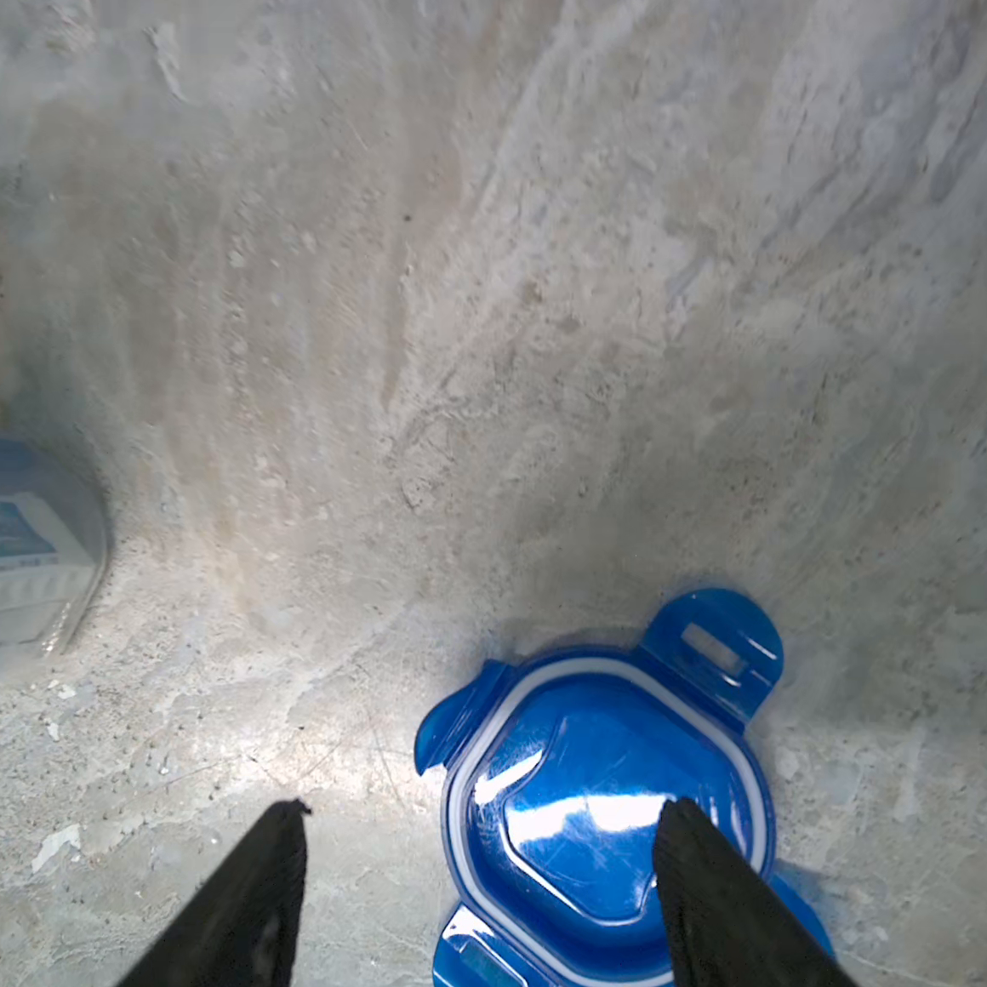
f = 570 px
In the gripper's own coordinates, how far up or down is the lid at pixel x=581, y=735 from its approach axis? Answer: It's 2.7 centimetres down.
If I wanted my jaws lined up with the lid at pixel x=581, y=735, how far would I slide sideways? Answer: It's 2.8 centimetres right.
